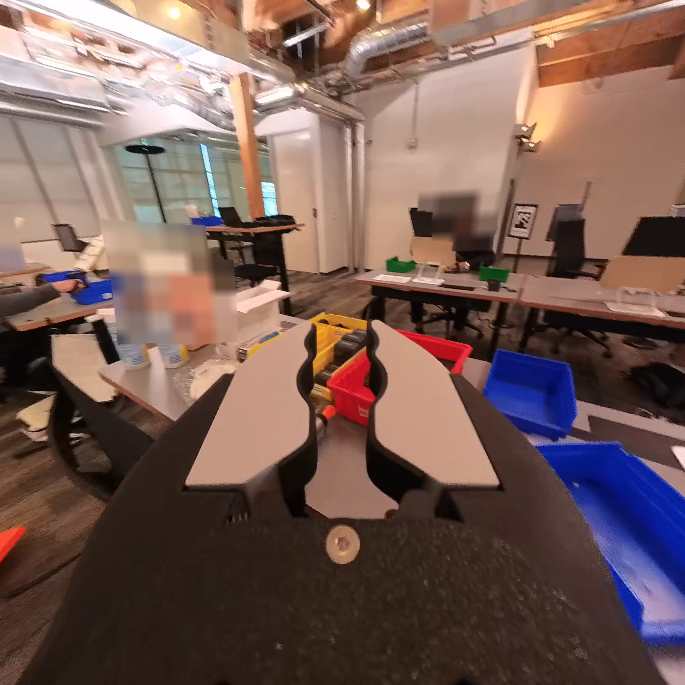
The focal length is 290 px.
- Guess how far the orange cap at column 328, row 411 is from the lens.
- 74.4cm
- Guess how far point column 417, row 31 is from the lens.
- 269.4cm
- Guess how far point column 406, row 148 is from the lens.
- 456.1cm
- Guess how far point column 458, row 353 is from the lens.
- 92.7cm
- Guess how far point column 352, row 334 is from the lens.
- 96.8cm
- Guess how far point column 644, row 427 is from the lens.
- 80.2cm
